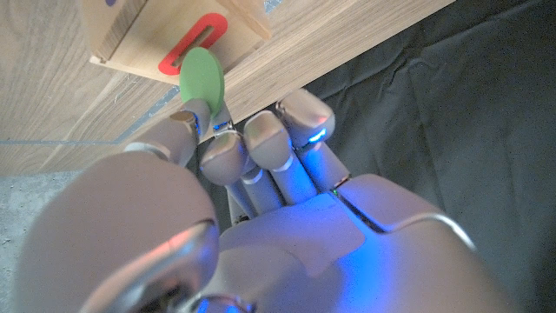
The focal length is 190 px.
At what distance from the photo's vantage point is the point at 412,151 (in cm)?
41.0

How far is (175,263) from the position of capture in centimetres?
4.4

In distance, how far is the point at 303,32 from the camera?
1.004ft

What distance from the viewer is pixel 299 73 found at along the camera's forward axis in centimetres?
43.0

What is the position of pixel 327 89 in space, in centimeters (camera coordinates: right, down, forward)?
(13.6, -16.7, 48.4)

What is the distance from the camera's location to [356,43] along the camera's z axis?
384mm

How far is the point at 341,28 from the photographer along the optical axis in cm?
32.6

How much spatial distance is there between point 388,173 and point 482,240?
19.2 centimetres

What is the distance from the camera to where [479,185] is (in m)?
0.363

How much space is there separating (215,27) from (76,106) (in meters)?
0.331

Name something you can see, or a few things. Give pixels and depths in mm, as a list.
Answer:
- box [140, 30]: 124 mm
- coin [201, 75]: 130 mm

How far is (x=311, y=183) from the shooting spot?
97 millimetres

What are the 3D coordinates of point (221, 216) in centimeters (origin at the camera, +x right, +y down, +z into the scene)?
(-19.8, 19.1, 73.9)

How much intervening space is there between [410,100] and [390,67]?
0.078 metres

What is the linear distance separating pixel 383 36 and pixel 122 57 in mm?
451

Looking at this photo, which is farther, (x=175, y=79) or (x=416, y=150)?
(x=416, y=150)
